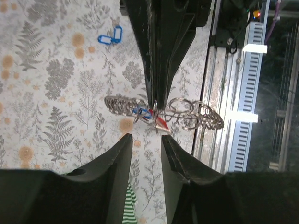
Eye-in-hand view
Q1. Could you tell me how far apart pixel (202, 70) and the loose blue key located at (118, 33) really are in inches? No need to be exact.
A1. 10 inches

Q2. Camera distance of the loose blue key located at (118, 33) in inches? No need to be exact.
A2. 20 inches

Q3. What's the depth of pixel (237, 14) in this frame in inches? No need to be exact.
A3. 18 inches

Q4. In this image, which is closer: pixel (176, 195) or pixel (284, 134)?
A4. pixel (176, 195)

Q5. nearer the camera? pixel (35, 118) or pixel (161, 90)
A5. pixel (161, 90)

